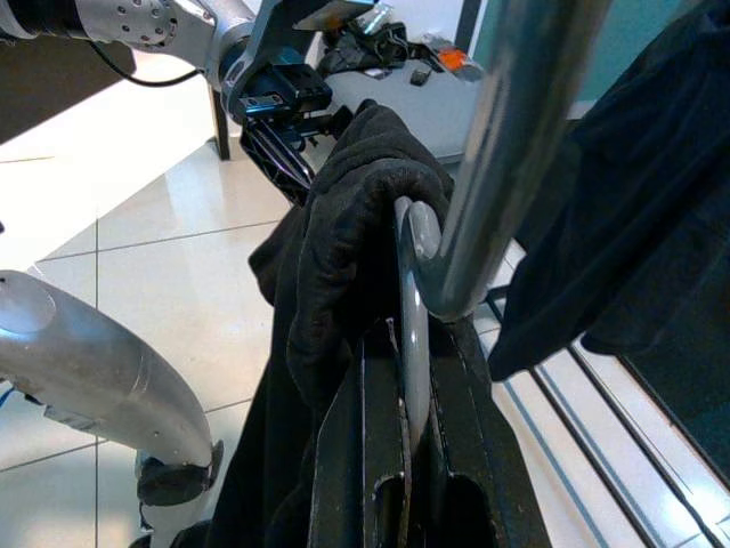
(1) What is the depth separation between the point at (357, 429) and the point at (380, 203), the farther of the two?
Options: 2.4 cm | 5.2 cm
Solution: 2.4 cm
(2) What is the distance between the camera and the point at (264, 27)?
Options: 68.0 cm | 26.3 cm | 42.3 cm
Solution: 26.3 cm
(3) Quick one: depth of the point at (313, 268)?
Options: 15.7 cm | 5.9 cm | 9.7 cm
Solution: 9.7 cm
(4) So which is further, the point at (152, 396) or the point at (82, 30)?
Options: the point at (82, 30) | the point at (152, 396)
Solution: the point at (152, 396)
